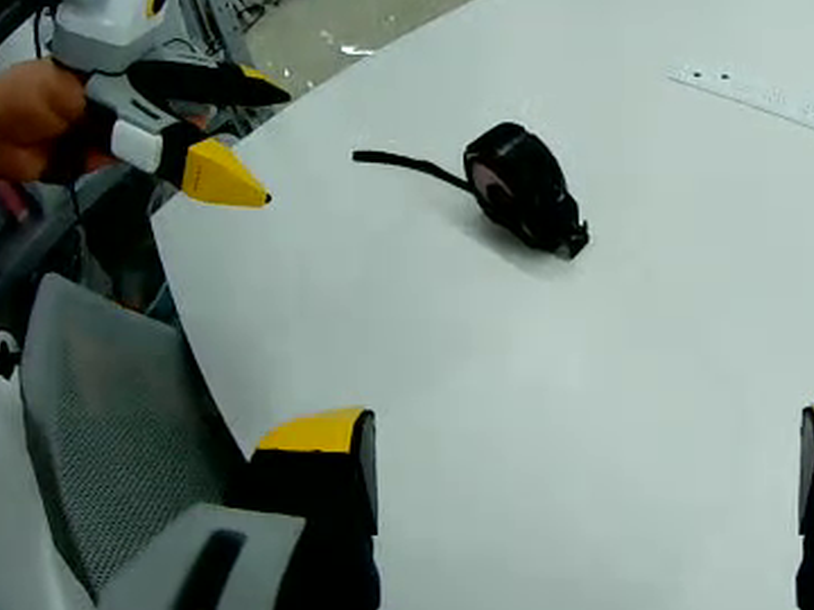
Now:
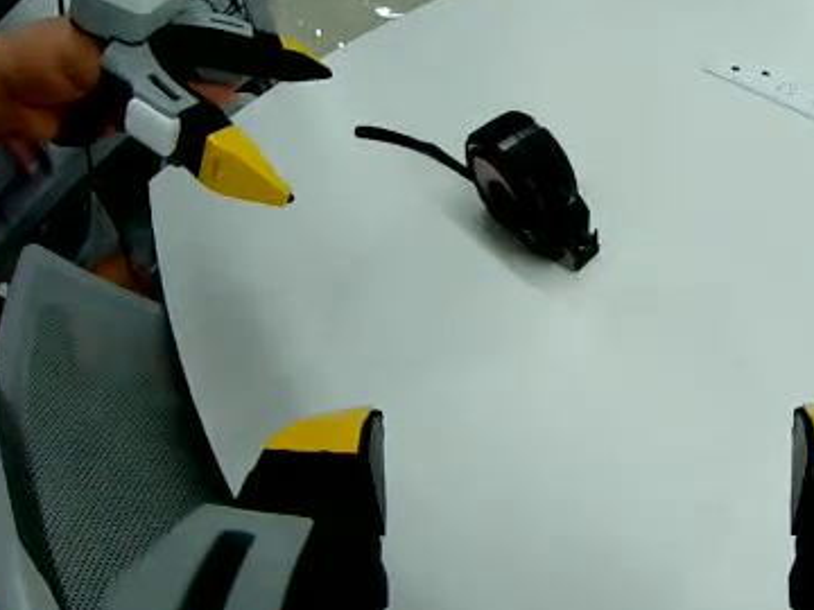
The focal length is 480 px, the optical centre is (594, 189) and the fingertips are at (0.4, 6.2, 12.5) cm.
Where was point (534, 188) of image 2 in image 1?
[530, 186]
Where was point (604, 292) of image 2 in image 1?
[598, 285]
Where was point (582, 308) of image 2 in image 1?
[578, 301]
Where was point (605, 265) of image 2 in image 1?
[595, 259]
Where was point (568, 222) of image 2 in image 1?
[560, 216]
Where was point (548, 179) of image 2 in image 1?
[541, 178]
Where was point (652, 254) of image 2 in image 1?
[640, 248]
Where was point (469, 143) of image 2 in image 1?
[467, 153]
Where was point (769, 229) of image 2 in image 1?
[742, 214]
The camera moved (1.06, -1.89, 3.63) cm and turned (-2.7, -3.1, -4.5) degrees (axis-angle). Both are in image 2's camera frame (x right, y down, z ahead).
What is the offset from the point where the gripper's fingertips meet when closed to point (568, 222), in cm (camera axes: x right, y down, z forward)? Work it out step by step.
In image 1: (560, 216)
Lens distortion: small
With the camera's turn undone = (560, 216) rotated by (2.7, 3.1, 4.5) degrees = (585, 192)
Parallax in y = 192 − 222 = -30 px
Pixels from centre = 192 − 189 = 3 px
Depth = (focal length × move down − pixels from centre × move ahead) ÷ parallax = (480 × (-1.89) − 3 × 3.63) ÷ (-30) = (-907.2 − 10.89) ÷ (-30) = -918.09 ÷ (-30) = 30.6 cm
Right of the camera = (x − centre x) × depth ÷ focal length = (568 − 594) × 30.6 ÷ 480 = -1.7 cm
Down from the camera = (y − centre y) × depth ÷ focal length = (222 − 189) × 30.6 ÷ 480 = 2.1 cm
Offset = (right, down, depth) − fingertips = (-1.7, 2.1, 30.6) − (0.4, 6.2, 12.5) = (-2.1, -4.1, 18.1) cm
If I closed now, would that point be between the fingertips? no
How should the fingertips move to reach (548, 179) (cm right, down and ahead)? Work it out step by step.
In image 1: (541, 178)
Lens distortion: small
With the camera's turn undone = (541, 178) rotated by (2.7, 3.1, 4.5) degrees = (569, 152)
Parallax in y = 152 − 179 = -27 px
Pixels from centre = 152 − 189 = -37 px
Depth = (focal length × move down − pixels from centre × move ahead) ÷ parallax = (480 × (-1.89) − (-37) × 3.63) ÷ (-27) = (-907.2 − (-134.31)) ÷ (-27) = -772.89 ÷ (-27) = 28.6 cm
Right of the camera = (x − centre x) × depth ÷ focal length = (548 − 594) × 28.6 ÷ 480 = -2.7 cm
Down from the camera = (y − centre y) × depth ÷ focal length = (179 − 189) × 28.6 ÷ 480 = -0.6 cm
Offset = (right, down, depth) − fingertips = (-2.7, -0.6, 28.6) − (0.4, 6.2, 12.5) = (-3.1, -6.8, 16.1) cm
If I closed now, would that point be between the fingertips? no
